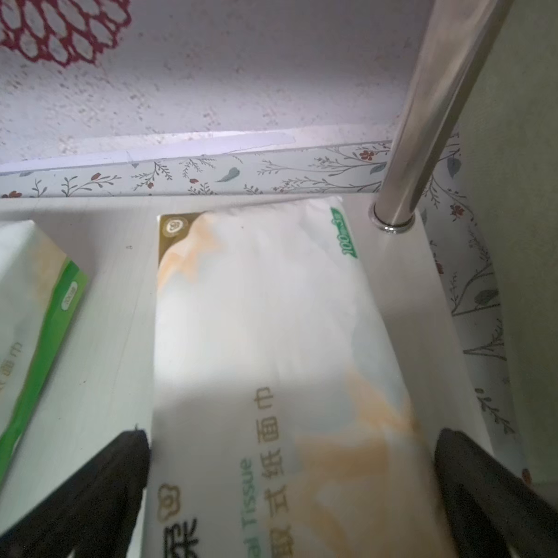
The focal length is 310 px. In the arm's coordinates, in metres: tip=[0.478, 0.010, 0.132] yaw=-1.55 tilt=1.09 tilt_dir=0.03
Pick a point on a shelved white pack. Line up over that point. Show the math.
Shelved white pack: at (260, 313)
Going straight down, the gripper lands at: (293, 451)
Gap right in the picture ≈ -0.011 m
Gap up in the picture ≈ 0.039 m
Picture right, in the arm's axes = (cos(yaw), sin(yaw)) = (cos(-1.55), sin(-1.55)) = (0.021, -1.000)
Picture up, in the arm's axes = (-sin(yaw), cos(yaw)) = (1.000, 0.021)
Move = gap right * picture right + gap up * picture up = -0.011 * (0.021, -1.000) + 0.039 * (1.000, 0.021) = (0.039, 0.012) m
Goal = tip + move = (0.478, 0.010) + (0.039, 0.012) = (0.517, 0.022) m
Length of the move = sqrt(0.039^2 + 0.012^2) = 0.041 m
Lined up before the move (within 0.02 m)? 0.041 >= 0.02, so no
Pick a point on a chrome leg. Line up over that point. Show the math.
Chrome leg: at (428, 121)
Going straight down, the gripper lands at: (293, 451)
Gap right in the picture ≈ 0.067 m
Gap up in the picture ≈ 0.132 m
Picture right, in the arm's axes = (cos(yaw), sin(yaw)) = (cos(-1.55), sin(-1.55)) = (0.021, -1.000)
Picture up, in the arm's axes = (-sin(yaw), cos(yaw)) = (1.000, 0.021)
Move = gap right * picture right + gap up * picture up = 0.067 * (0.021, -1.000) + 0.132 * (1.000, 0.021) = (0.133, -0.064) m
Goal = tip + move = (0.478, 0.010) + (0.133, -0.064) = (0.611, -0.054) m
Length of the move = sqrt(0.133^2 + (-0.064)^2) = 0.148 m
Lined up before the move (within 0.02 m)? 0.148 >= 0.02, so no
